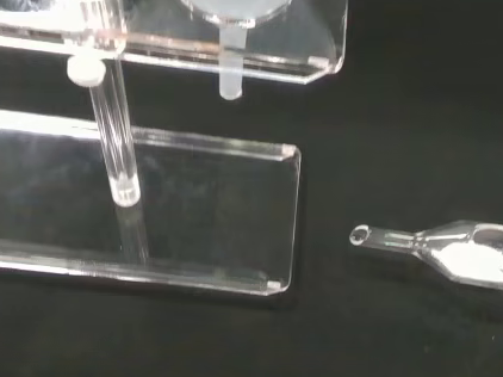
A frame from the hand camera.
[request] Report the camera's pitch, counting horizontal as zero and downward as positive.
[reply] 60°
